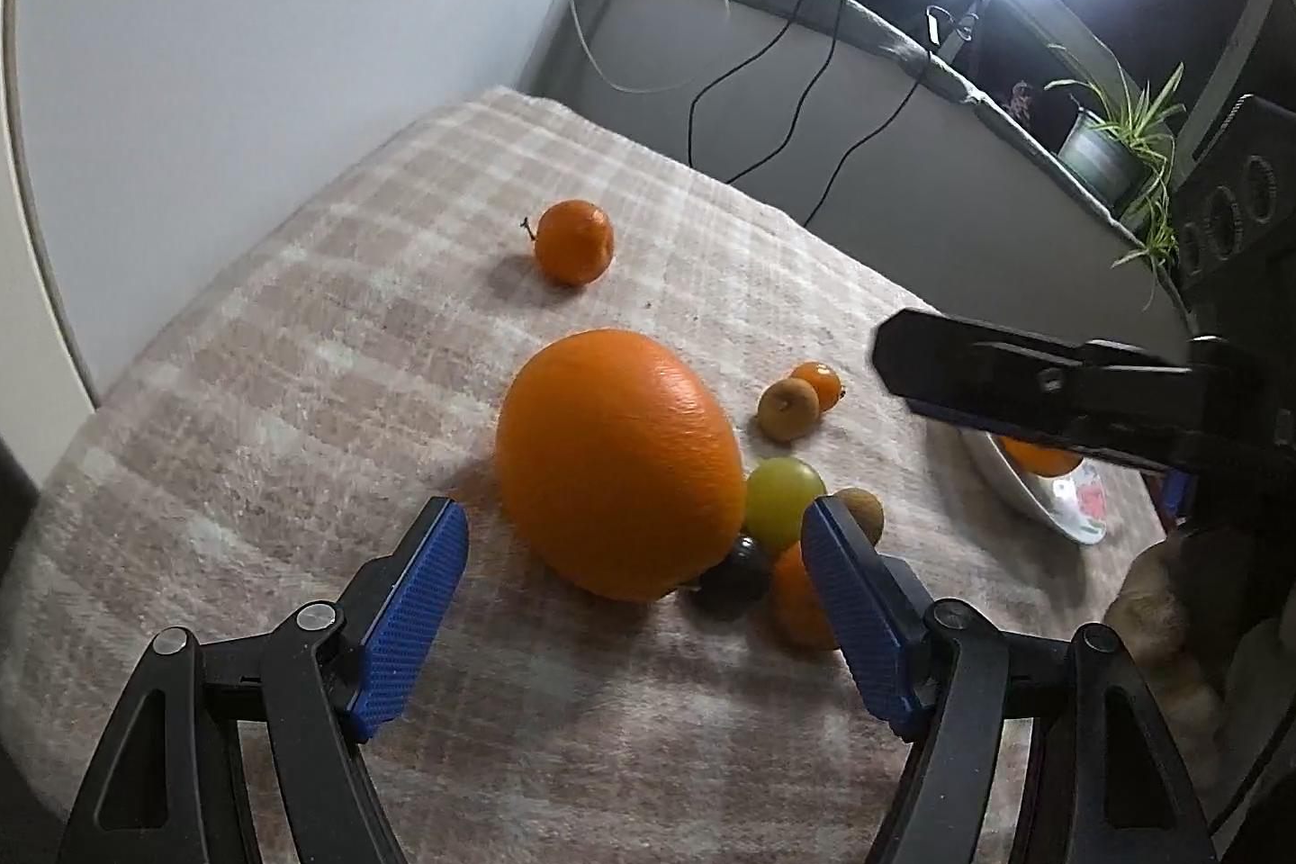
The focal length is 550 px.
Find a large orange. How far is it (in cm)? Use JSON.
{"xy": [618, 460], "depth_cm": 12.3}
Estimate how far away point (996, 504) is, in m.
0.270
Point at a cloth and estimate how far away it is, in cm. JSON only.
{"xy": [598, 765], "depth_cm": 11.3}
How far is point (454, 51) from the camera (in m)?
0.319
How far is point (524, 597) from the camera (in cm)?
13.9
